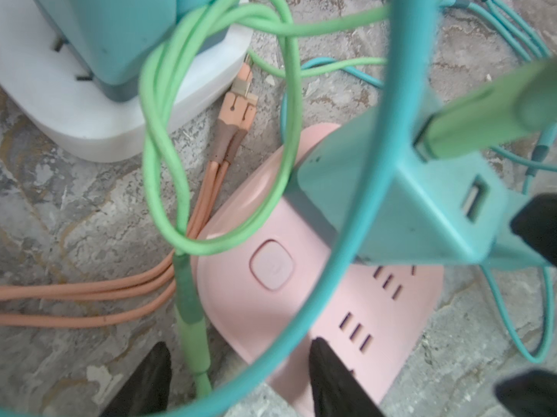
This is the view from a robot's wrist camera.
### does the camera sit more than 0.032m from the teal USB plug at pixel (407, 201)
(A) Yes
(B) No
(A) Yes

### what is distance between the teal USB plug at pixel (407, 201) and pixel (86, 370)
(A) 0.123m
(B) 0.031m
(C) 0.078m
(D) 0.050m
(A) 0.123m

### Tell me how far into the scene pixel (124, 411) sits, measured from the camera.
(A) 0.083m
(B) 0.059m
(B) 0.059m

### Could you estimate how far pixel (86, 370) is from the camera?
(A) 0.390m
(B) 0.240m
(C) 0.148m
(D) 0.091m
(D) 0.091m

